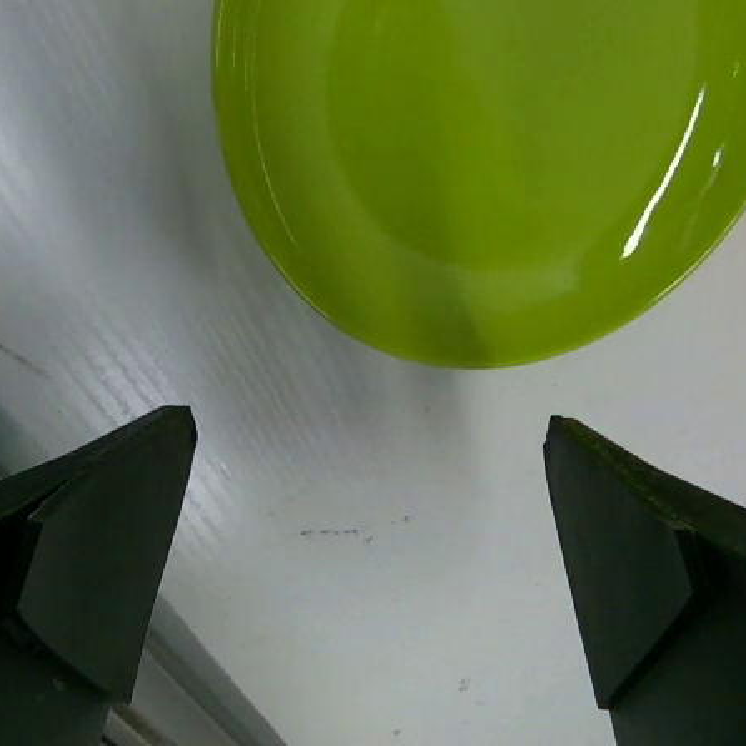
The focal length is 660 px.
### how far is the green plate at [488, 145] away from the gripper tips
A rough figure will do. Reply in plain English.
Straight-line range from the fingertips to the green plate: 8 cm.

